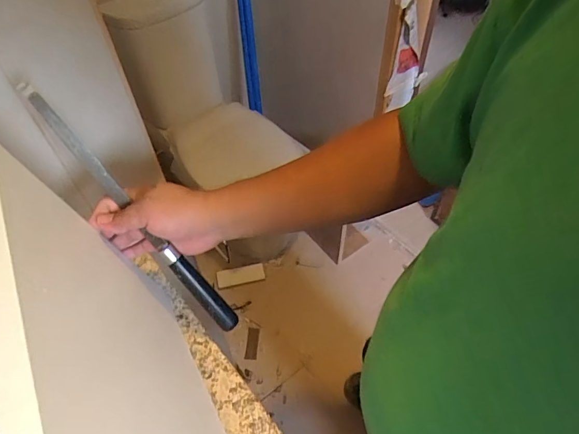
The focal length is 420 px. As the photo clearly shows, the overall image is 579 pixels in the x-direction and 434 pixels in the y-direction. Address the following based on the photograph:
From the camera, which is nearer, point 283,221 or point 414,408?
point 414,408

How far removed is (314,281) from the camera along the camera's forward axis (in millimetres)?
1557

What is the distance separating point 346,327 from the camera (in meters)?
1.484

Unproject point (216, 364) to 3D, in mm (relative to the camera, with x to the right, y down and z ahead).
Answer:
(-91, 183, 502)

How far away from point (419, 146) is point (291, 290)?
1.247 metres

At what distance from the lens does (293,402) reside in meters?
1.351

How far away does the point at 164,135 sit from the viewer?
5.058 ft

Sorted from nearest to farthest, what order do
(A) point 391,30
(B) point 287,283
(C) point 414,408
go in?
(C) point 414,408, (A) point 391,30, (B) point 287,283

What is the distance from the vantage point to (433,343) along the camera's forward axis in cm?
27.1

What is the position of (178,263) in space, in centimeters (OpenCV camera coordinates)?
(-12.4, 5.2, 45.6)

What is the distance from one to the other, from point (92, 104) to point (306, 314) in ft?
3.684

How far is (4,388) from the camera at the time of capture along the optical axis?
20.2 centimetres

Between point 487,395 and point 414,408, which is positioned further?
point 414,408

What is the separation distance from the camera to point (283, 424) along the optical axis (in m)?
1.315

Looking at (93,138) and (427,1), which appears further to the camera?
(427,1)

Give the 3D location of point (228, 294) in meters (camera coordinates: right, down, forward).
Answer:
(-0.229, 0.291, 1.540)

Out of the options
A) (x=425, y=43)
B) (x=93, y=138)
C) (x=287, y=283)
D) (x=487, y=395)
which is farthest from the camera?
(x=287, y=283)

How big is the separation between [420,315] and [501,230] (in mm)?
99

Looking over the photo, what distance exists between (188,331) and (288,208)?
0.227 metres

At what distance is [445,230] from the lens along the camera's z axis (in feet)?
0.885

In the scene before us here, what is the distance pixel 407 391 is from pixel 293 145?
126.1 cm

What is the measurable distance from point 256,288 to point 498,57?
1.380m

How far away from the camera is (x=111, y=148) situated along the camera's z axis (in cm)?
62.4
